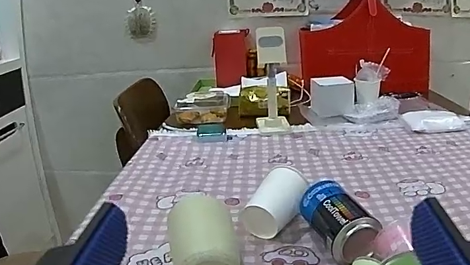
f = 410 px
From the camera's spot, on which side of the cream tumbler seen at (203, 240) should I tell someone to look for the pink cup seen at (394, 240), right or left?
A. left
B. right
B
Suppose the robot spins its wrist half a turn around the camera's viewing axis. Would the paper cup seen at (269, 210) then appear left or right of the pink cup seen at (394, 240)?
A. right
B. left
A
